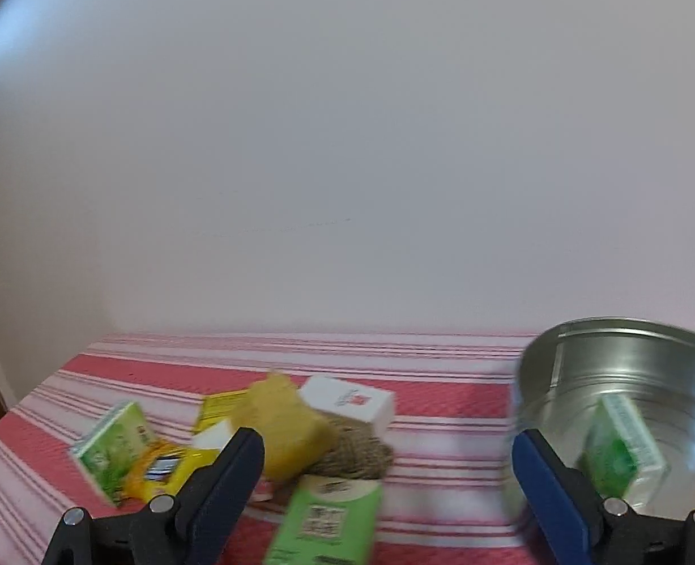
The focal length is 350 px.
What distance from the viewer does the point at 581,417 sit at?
0.22m

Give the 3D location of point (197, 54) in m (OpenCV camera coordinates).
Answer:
(-0.192, -0.287, 0.338)

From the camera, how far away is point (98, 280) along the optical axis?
48.7 cm

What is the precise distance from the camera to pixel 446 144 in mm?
325

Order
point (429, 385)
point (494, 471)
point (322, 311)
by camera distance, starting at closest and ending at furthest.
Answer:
1. point (494, 471)
2. point (429, 385)
3. point (322, 311)

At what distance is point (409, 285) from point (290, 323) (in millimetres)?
151

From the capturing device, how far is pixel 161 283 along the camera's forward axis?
45.2 cm

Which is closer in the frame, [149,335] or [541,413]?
[541,413]

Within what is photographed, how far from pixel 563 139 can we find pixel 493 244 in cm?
14.5

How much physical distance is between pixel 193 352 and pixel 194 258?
11.9 centimetres

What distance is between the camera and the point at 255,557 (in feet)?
0.48

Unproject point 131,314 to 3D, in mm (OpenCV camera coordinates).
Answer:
(-349, 40, 484)

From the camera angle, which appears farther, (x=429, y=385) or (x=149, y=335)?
(x=149, y=335)

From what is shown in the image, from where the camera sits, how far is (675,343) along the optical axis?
19.7cm

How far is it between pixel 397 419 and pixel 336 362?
0.347ft

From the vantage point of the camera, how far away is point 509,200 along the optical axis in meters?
0.33

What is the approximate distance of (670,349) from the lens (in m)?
0.20

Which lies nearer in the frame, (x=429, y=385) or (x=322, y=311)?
(x=429, y=385)

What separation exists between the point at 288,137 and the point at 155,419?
1.014ft

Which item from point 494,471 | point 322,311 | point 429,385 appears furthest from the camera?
point 322,311

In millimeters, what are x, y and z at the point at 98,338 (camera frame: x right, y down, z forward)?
(-467, 85, 524)

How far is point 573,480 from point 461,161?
1.057 feet

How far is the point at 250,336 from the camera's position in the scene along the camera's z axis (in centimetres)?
42.6
